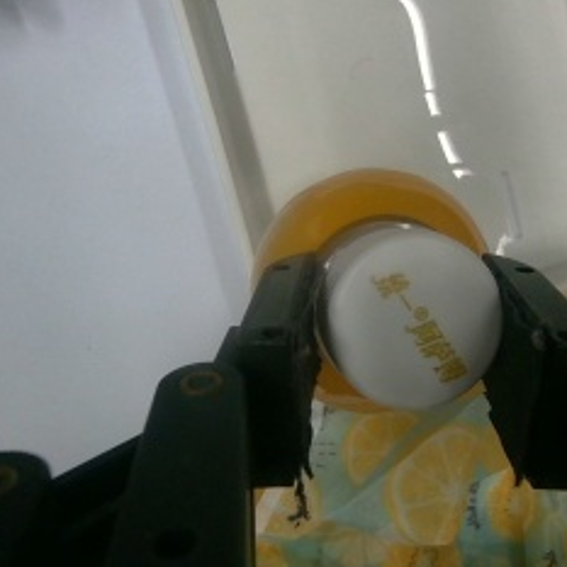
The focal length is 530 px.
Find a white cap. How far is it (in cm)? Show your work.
Location: (412, 320)
Edge pixels: (320, 316), (500, 316)
Size in the image = 500 - 320 = 180 px
Physical size ≈ 3.2 cm
Distance from the camera = focal length × physical size / size in the image = 530 × 3.2 / 180 = 9.4 cm
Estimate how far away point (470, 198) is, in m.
0.27
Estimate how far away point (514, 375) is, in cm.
8.7
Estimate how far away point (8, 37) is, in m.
0.24
